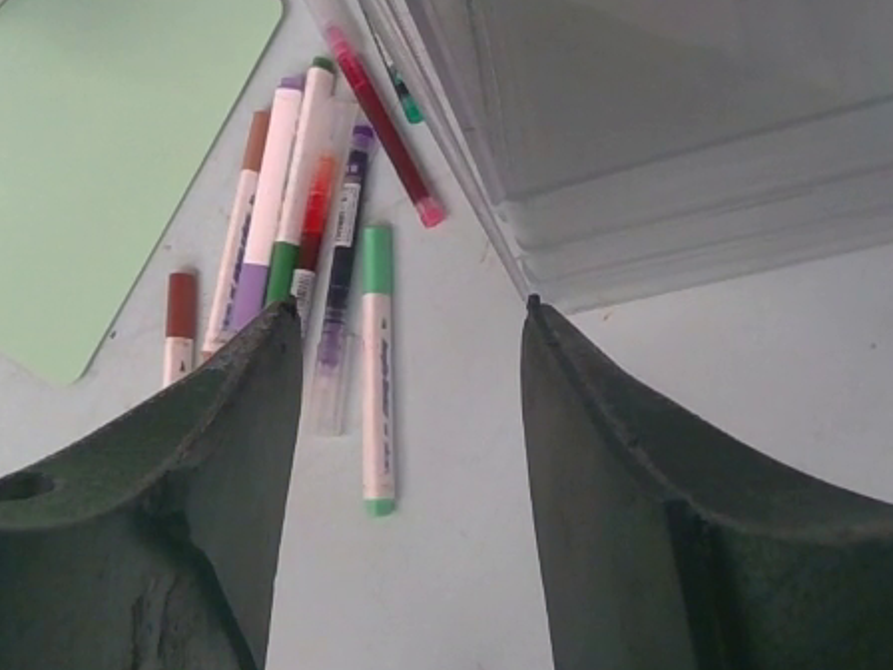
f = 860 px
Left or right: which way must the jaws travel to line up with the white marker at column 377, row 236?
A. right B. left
B. left
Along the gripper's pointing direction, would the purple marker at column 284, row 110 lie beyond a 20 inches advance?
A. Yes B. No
B. No
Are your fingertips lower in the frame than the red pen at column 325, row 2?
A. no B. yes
B. yes
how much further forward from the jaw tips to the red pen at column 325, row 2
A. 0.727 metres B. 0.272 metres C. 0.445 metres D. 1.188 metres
B. 0.272 metres
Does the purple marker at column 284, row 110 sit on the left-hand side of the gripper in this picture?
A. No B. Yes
B. Yes
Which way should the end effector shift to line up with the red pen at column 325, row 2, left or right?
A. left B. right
A. left
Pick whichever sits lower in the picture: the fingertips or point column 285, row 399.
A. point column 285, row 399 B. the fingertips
A. point column 285, row 399
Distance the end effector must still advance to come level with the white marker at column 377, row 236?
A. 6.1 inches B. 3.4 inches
A. 6.1 inches
